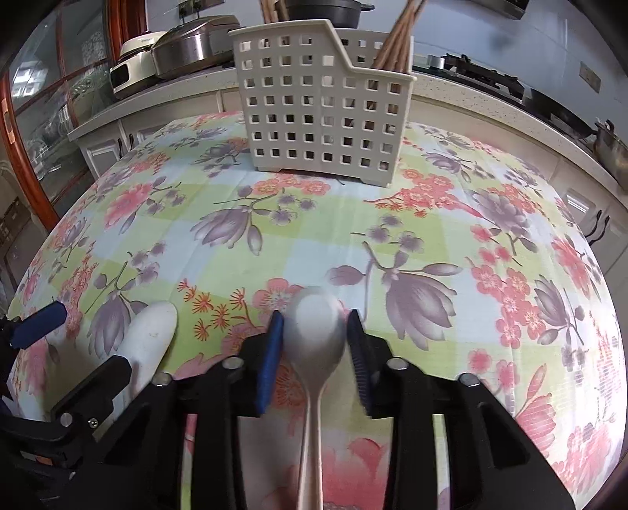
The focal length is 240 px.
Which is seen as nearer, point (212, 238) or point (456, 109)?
point (212, 238)

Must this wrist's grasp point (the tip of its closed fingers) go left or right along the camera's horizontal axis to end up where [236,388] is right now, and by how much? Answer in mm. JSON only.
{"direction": "left", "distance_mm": 27}

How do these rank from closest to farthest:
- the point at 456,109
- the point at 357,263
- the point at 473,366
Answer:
1. the point at 473,366
2. the point at 357,263
3. the point at 456,109

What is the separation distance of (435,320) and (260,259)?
11.9 centimetres

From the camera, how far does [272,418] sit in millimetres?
99

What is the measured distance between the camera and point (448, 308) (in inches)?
5.30

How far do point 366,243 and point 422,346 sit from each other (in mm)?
81

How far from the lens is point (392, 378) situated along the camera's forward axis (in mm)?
72

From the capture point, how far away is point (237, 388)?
69mm

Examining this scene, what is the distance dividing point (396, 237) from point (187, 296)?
0.153 meters

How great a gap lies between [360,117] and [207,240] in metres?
0.153

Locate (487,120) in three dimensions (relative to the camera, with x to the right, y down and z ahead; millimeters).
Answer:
(301, -244, 292)

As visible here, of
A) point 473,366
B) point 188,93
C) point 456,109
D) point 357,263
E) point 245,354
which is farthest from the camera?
point 188,93

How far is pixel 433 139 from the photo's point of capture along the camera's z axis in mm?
307

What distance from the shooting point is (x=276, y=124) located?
188 mm

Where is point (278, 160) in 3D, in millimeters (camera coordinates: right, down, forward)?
(-36, -95, 218)

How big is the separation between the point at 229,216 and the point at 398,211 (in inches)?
5.54

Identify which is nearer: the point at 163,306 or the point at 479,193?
the point at 163,306

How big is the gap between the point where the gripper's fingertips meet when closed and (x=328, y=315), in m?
0.018

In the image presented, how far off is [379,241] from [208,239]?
0.423ft

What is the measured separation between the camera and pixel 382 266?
0.156m

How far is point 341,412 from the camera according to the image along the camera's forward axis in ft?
0.329

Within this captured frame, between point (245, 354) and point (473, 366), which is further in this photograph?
point (473, 366)

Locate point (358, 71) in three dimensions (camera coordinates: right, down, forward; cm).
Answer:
(3.0, -13.5, 13.3)

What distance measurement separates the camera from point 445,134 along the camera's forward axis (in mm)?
328

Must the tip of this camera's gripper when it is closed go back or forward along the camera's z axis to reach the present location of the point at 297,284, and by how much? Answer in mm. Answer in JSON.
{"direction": "forward", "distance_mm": 19}

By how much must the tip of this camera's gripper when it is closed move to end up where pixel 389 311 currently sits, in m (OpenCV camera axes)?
(0.042, -0.006, 0.006)
